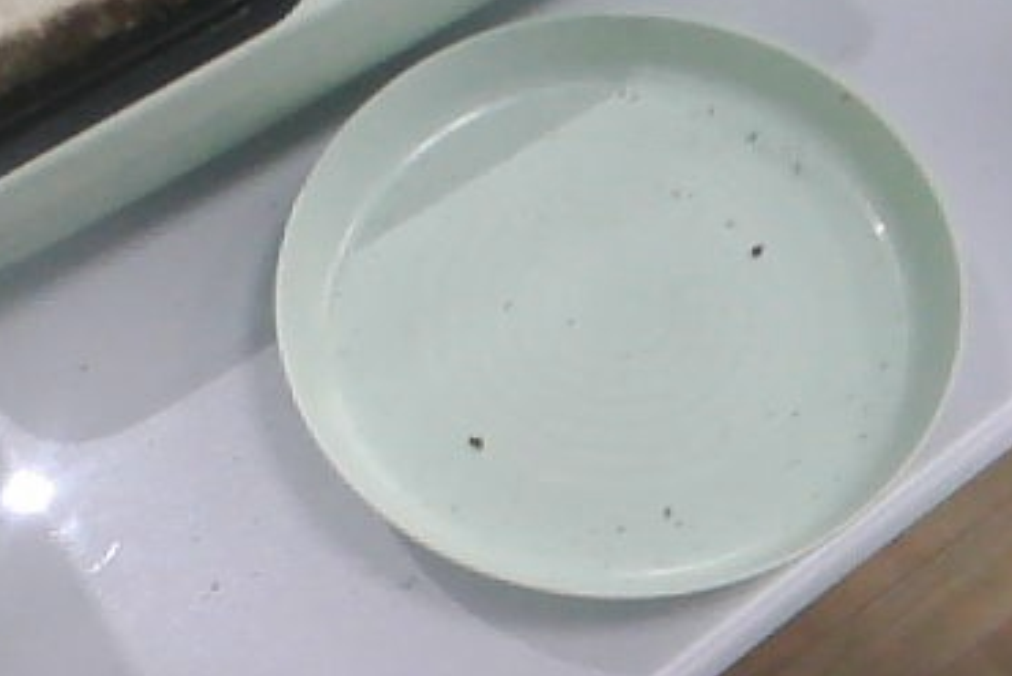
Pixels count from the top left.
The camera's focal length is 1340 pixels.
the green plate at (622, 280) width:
7in.
